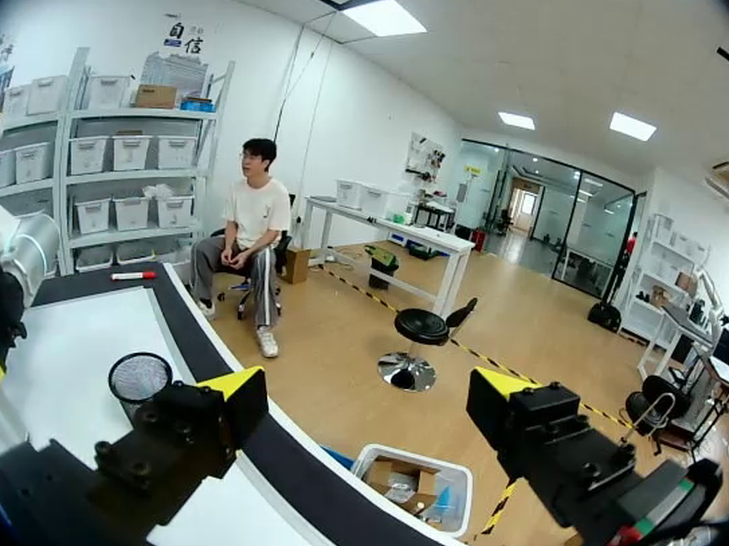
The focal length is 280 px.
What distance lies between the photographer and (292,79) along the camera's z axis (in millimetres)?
2390

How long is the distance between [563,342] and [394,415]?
2195 millimetres

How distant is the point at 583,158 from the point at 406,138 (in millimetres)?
4013

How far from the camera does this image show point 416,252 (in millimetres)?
4395

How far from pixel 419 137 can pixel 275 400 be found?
15.232 feet

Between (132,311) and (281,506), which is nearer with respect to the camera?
(281,506)

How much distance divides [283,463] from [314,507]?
0.074 m

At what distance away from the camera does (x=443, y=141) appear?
5191mm

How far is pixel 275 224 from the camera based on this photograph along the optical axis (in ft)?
5.882

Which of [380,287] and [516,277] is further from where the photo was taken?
[516,277]

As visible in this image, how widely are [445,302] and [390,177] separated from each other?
2747 mm

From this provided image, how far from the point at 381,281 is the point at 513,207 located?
14.173 feet

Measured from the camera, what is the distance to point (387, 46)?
102.36 inches

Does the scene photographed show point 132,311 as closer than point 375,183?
Yes

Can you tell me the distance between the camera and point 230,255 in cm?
166.2

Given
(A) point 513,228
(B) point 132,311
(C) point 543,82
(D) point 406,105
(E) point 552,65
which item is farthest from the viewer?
(A) point 513,228

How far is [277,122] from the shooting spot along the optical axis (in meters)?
2.496

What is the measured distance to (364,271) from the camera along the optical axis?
3305 millimetres

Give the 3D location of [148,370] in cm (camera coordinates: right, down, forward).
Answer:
(-27.4, 12.6, 26.5)

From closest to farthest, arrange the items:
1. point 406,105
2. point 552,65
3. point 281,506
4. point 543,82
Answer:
point 281,506 < point 552,65 < point 543,82 < point 406,105

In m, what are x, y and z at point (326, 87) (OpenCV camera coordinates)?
(-0.432, -2.151, 2.759)

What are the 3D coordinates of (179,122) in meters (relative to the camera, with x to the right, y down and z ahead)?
(-1.434, -1.163, 1.613)

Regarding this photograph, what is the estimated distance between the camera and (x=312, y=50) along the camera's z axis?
2370 mm
